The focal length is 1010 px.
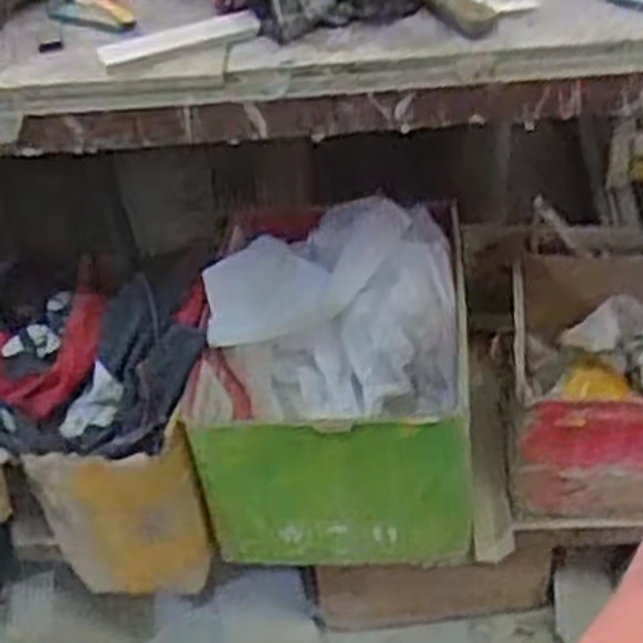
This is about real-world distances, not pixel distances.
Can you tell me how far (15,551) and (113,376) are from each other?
1.084 feet

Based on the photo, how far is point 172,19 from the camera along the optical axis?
1.029 m

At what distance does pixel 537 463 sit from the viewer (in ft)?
4.187

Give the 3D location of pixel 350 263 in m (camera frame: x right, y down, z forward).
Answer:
(0.037, -0.070, 1.291)

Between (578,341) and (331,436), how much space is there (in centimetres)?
42.4

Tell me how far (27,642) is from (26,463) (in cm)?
52.2

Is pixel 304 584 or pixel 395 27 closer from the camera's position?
pixel 395 27

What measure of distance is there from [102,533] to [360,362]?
0.397 metres

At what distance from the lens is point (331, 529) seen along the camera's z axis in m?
1.297

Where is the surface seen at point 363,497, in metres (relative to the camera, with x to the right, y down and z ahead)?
(0.052, 0.219, 1.242)

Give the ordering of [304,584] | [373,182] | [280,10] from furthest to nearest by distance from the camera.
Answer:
[373,182] > [304,584] > [280,10]

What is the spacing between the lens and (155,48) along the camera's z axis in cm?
97.0

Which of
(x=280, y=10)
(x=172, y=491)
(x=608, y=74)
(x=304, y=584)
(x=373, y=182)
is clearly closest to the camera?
(x=608, y=74)

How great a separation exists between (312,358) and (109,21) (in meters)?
0.495

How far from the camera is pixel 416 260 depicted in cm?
131.9

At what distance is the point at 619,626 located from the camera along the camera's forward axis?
0.336 m

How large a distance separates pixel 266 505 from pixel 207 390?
164 mm

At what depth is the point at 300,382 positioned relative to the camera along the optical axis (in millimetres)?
1364

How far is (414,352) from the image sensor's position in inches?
51.59

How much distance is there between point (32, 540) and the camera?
1.421m

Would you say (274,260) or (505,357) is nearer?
(274,260)

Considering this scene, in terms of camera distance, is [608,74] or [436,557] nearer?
[608,74]

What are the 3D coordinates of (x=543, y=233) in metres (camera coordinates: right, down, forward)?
(0.360, -0.140, 1.666)
